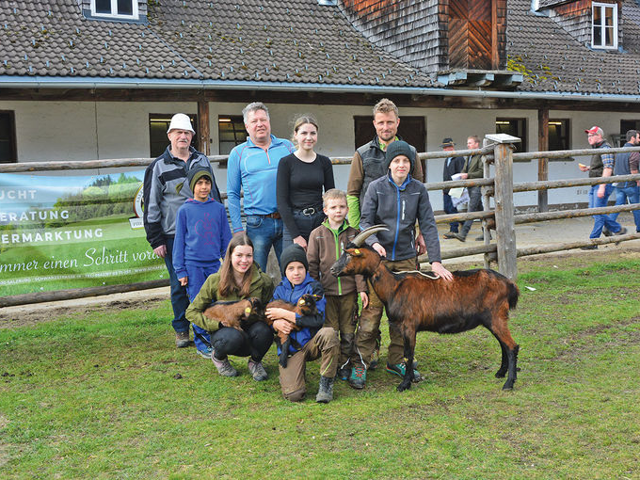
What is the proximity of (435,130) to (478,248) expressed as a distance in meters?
8.88

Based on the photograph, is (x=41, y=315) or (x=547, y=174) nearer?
(x=41, y=315)

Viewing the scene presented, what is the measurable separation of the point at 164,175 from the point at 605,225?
7396 millimetres

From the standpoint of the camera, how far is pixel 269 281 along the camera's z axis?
5.12 meters

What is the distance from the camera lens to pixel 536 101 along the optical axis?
16378mm

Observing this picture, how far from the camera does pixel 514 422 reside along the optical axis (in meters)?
4.16

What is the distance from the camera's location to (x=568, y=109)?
17657 mm

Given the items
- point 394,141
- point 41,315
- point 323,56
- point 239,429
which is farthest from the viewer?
point 323,56

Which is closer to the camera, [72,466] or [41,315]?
[72,466]

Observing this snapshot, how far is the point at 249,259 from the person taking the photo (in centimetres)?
493

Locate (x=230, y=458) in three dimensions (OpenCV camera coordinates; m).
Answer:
(-0.47, 1.15, 3.73)

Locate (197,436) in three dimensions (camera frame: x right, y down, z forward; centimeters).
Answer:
(-70, 112, 407)

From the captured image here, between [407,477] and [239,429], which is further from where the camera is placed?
[239,429]

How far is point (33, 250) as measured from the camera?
6.34 meters

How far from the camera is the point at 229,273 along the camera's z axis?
498cm

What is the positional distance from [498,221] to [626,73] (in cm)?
1149

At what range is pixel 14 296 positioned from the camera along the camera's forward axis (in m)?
6.27

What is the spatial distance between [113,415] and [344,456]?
5.24ft

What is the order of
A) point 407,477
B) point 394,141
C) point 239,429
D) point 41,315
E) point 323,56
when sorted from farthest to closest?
1. point 323,56
2. point 41,315
3. point 394,141
4. point 239,429
5. point 407,477

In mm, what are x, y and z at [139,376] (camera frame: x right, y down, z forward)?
(-1325, 1007, 5244)

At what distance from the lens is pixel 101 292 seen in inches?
261

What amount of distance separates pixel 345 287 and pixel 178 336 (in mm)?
1821

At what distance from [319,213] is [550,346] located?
2228 mm
